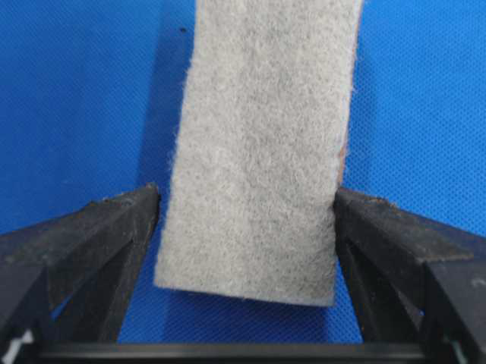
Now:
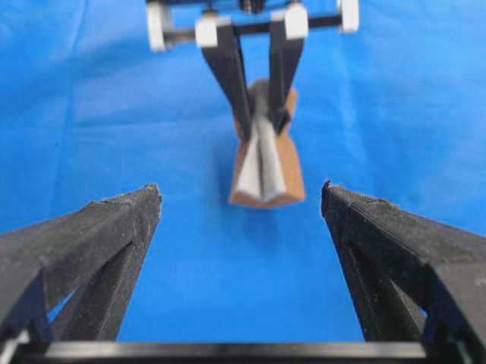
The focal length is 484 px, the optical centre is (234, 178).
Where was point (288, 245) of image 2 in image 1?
out of view
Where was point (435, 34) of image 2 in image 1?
out of view
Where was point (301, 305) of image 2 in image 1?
out of view
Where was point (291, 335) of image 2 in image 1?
out of view
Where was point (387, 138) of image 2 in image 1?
out of view
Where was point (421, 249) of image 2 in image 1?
on the gripper
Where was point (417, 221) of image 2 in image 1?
on the gripper
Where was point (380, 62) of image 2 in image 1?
out of view
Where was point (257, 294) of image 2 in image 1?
out of view
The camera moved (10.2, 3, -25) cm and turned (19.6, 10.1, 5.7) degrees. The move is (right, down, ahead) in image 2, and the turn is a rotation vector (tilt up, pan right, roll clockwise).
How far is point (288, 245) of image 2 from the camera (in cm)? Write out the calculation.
Same point in image 1: out of view, so can't triangulate
Estimated depth ≈ 37.6 cm
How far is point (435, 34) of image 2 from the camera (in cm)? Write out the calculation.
Same point in image 1: out of view, so can't triangulate
Estimated depth ≈ 46.8 cm
